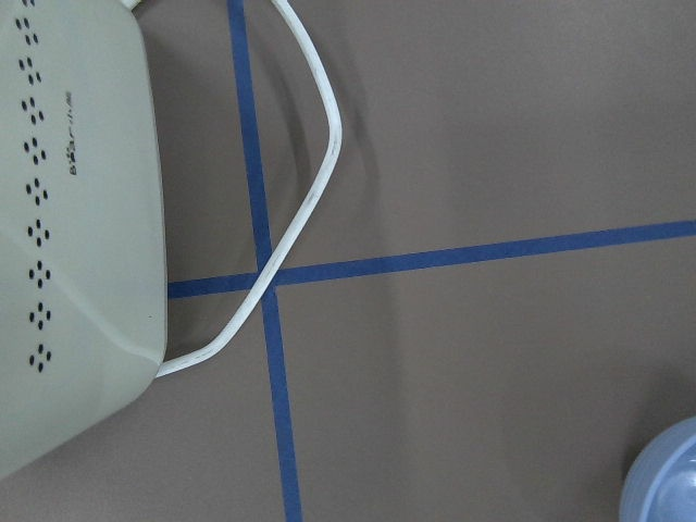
> How far off is point (508, 66) from whoever took this picture?
31.9 cm.
> What distance separates point (132, 147) from the camera?
24.9 cm.
> In terms of distance to the camera, which is greater: point (59, 220) or point (333, 149)?
Point (333, 149).
> What is the distance between the camera and point (489, 182)?
31.5 cm.
> Need depth of point (637, 375) from the camera.
31.3 cm.
> Where along the depth axis is point (482, 463), counting from the camera?
30.7 cm.
